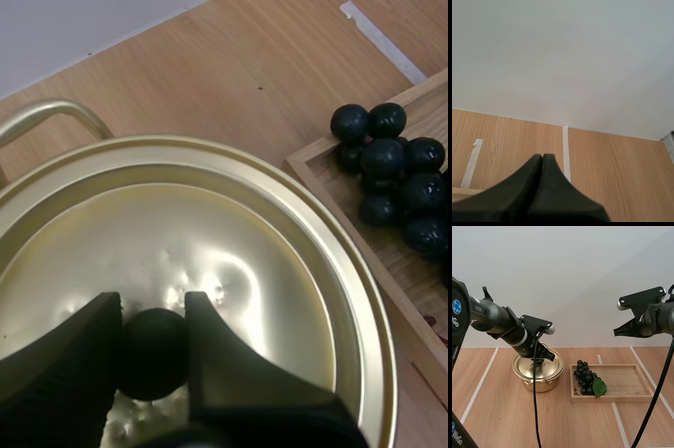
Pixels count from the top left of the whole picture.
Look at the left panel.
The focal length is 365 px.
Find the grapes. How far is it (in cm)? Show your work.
Position in the image: (416, 201)
Edge pixels: (421, 172), (426, 212)
Apparent size = √((426 − 421)² + (212 − 172)²) = 40 px
True size ≈ 2.0 cm
Distance = focal length × true size ÷ apparent size = 365 × 2.0 ÷ 40 = 18.2 cm
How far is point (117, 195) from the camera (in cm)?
15.2
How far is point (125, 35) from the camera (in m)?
0.266
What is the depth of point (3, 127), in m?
0.138
